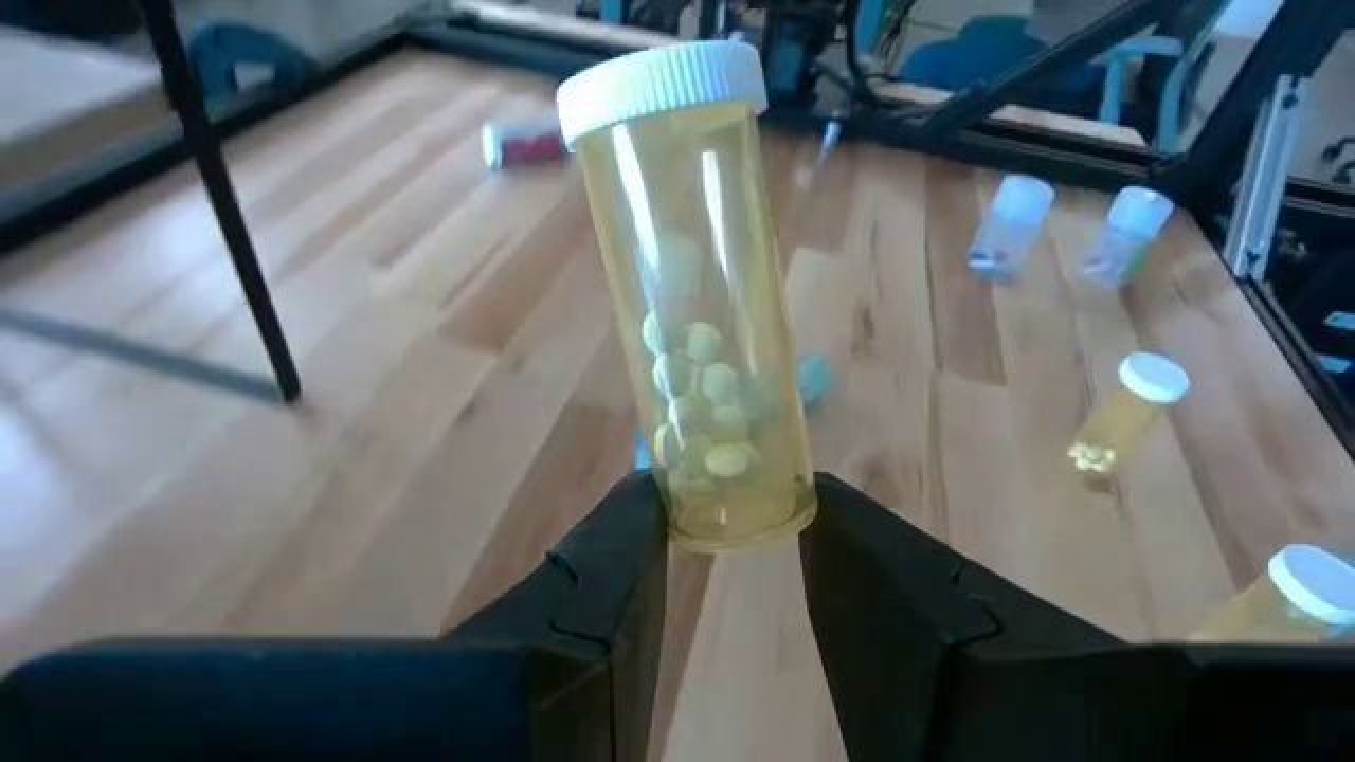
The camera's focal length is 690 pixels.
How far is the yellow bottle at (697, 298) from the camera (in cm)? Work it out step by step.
Real size ≈ 6.5 cm
Edges: (652, 49), (742, 545)
Size in the image = √((742 - 652)² + (545 - 49)²) = 504 px
Depth = focal length × real size / size in the image = 690 × 6.5 / 504 = 8.9 cm
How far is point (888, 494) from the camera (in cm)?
31.7
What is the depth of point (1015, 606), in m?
0.065
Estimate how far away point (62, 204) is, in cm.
40.2
